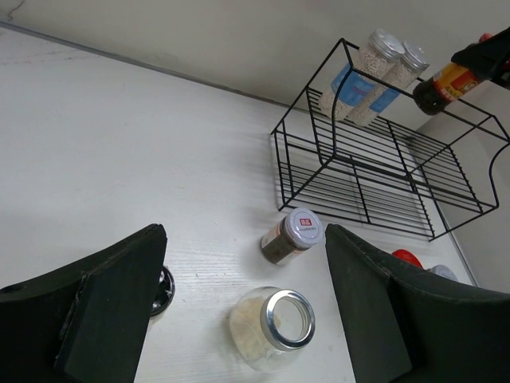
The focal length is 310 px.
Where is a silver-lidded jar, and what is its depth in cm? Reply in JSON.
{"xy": [298, 231], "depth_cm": 44.8}
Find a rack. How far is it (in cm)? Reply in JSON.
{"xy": [351, 181], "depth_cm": 72.2}
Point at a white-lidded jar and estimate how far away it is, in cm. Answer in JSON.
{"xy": [383, 49], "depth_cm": 45.6}
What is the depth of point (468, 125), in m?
0.859
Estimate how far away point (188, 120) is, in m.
0.590
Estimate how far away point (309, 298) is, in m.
0.511
